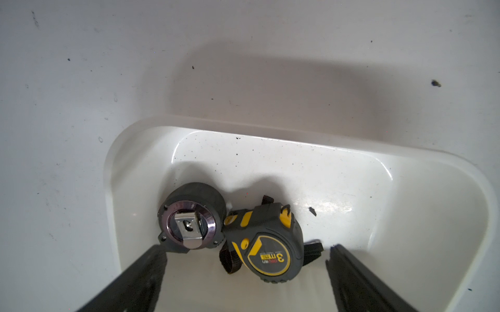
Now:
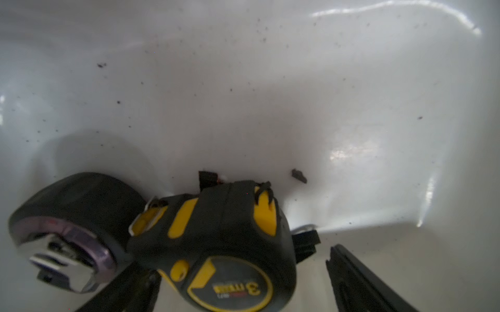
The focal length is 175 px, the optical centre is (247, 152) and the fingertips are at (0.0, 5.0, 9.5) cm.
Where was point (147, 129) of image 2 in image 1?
[244, 169]
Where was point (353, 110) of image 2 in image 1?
[343, 186]
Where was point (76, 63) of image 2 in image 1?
[226, 134]
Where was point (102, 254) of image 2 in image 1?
[211, 228]
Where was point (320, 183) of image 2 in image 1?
[322, 218]
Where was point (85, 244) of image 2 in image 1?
[206, 218]
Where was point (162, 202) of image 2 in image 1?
[234, 212]
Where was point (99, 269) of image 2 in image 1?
[204, 236]
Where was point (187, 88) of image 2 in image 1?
[272, 157]
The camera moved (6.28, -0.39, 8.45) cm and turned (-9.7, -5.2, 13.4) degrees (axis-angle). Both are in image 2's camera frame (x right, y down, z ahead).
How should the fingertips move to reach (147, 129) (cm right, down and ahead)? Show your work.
Match in image 1: (244, 169)
Lens distortion: small
Without the rotation = (244, 169) rotated by (9.7, 5.2, -13.4) degrees = (260, 138)
Shift in x = 260 - 147 = 113 px
Pixels from centre = 260 - 247 = 13 px
Depth = (focal length * move right - pixels from centre * move ahead) / shift = (175 * 6.28 - 13 * 8.45) / 113 = (1099 - 109.85) / 113 = 989.15 / 113 = 8.8 cm
Right of the camera = (x - centre x) * depth / focal length = (147 - 247) * 8.8 / 175 = -5.0 cm
Down from the camera = (y - centre y) * depth / focal length = (129 - 152) * 8.8 / 175 = -1.2 cm
Offset = (right, down, depth) - fingertips = (-5.0, -1.2, 8.8) - (0.0, 5.0, 9.5) = (-5.0, -6.2, -0.7) cm
Between the fingers? no
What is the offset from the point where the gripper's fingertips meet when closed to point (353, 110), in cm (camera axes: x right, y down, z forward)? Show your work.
Match in image 1: (343, 186)
Lens distortion: small, but non-square pixels can throw off triangulation
Depth: about 7.6 cm
Right of the camera = (x - centre x) * depth / focal length = (353 - 247) * 7.6 / 175 = 4.6 cm
Down from the camera = (y - centre y) * depth / focal length = (110 - 152) * 7.6 / 175 = -1.8 cm
Offset = (right, down, depth) - fingertips = (4.6, -1.8, 7.6) - (0.0, 5.0, 9.5) = (4.6, -6.8, -1.9) cm
Between the fingers? no
